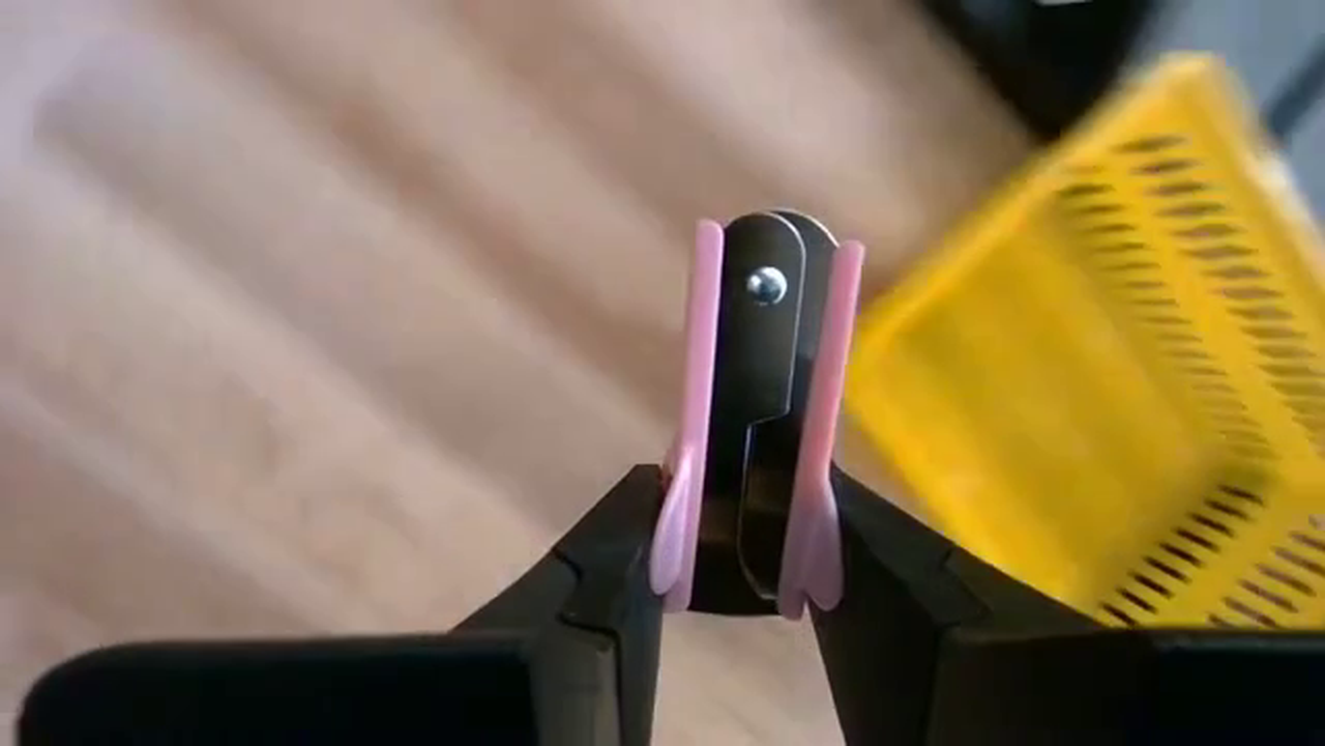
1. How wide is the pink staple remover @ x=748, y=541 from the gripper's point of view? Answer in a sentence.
It measures about 0.021 m.
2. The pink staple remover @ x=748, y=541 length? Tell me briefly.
Estimated 0.058 m.
